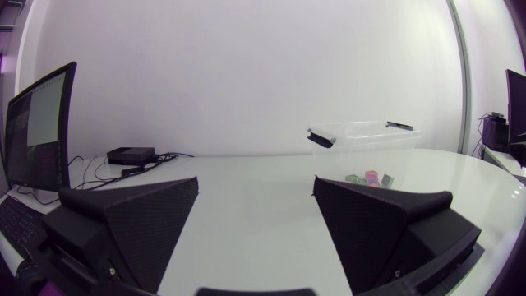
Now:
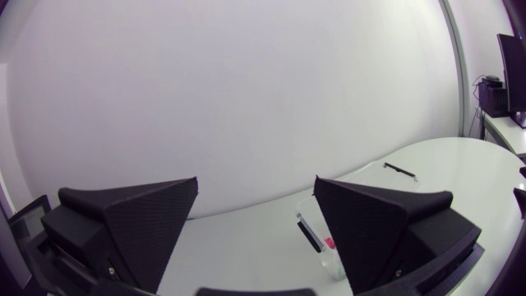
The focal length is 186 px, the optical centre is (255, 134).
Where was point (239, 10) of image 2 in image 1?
out of view
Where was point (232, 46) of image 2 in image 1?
[278, 15]
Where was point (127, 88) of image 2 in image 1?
[181, 23]
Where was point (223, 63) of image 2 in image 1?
[268, 25]
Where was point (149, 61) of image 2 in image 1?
[209, 7]
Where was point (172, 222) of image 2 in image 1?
on the gripper
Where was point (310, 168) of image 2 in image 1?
hidden
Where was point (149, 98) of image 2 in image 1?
[198, 34]
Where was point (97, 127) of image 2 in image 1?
[138, 48]
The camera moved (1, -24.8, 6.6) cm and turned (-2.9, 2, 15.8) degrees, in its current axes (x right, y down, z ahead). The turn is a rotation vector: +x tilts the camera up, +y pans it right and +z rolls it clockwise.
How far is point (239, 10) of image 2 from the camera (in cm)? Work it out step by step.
Match in image 1: out of view, so can't triangulate
Depth by eye ≈ 55.2 cm
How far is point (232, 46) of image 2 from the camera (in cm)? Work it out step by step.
Match in image 1: (278, 15)
Lens distortion: too large to triangulate
Depth by eye ≈ 58.9 cm
